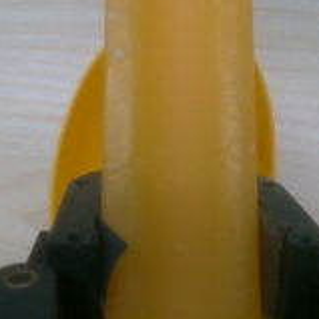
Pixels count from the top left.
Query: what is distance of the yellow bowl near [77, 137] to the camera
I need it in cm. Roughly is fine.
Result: about 19 cm
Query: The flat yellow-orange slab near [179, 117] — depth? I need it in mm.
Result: about 67 mm
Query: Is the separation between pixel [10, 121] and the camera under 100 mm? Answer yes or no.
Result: no
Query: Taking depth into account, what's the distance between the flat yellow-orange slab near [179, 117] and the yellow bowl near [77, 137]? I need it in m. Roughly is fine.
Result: about 0.13 m
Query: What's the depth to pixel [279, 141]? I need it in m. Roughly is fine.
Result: about 0.20 m
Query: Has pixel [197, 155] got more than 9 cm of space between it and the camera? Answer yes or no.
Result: no
